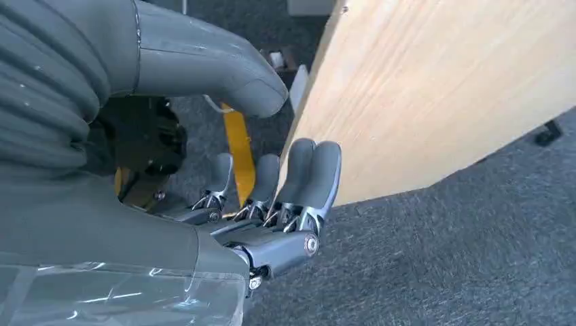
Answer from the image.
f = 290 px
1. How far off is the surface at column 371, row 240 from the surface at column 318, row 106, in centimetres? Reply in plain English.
The straight-line distance between the surface at column 318, row 106 and the surface at column 371, row 240 is 63.2 cm.
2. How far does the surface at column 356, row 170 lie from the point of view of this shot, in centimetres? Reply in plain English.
The depth at the surface at column 356, row 170 is 61.8 cm.
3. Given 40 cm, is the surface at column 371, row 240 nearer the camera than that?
no
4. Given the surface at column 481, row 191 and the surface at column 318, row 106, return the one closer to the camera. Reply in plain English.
Between the surface at column 481, row 191 and the surface at column 318, row 106, the lens is nearest to the surface at column 318, row 106.
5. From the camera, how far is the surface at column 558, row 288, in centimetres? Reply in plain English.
From the look of it, the surface at column 558, row 288 is 101.0 cm from the camera.
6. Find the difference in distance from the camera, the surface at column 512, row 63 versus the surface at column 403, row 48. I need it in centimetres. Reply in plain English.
The depth of the surface at column 512, row 63 minus the depth of the surface at column 403, row 48 comes out to 8.8 cm.
